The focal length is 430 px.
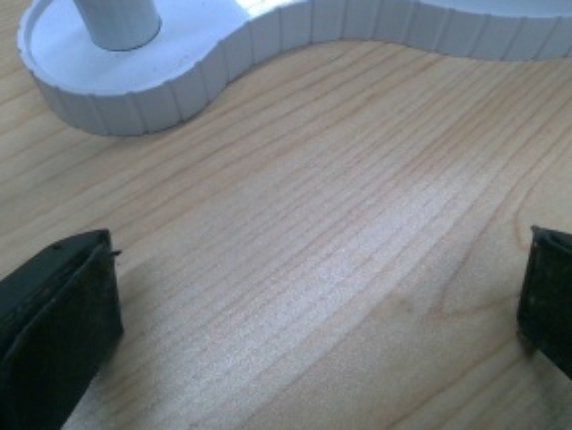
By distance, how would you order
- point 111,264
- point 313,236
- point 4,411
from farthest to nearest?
point 313,236, point 111,264, point 4,411

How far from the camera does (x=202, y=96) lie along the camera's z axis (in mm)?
119

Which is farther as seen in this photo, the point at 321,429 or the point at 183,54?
the point at 183,54

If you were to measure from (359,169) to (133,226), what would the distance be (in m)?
0.060

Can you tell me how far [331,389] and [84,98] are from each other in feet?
0.300

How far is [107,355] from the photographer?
0.297 ft

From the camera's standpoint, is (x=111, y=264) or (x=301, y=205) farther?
(x=301, y=205)

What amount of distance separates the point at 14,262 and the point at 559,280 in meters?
0.115

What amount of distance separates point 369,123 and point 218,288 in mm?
62

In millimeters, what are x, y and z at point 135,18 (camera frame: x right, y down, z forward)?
(-39, -51, 111)

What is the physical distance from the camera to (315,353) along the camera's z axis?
0.305 ft

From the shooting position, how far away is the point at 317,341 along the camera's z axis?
0.094m

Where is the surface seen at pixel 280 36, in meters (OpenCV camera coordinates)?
(-0.002, -0.053, 0.129)

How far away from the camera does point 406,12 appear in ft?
0.427

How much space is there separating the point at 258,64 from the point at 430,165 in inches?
2.33

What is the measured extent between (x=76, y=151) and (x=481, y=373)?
0.374 feet

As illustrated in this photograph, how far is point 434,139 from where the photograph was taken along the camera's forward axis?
0.120 m

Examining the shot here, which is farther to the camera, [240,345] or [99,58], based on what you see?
[99,58]

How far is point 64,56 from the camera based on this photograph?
11.4cm

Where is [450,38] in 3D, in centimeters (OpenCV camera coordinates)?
(5.0, -5.4, 13.2)

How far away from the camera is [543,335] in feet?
0.266

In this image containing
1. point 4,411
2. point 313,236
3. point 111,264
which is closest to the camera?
point 4,411

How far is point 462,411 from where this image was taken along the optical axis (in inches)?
3.49
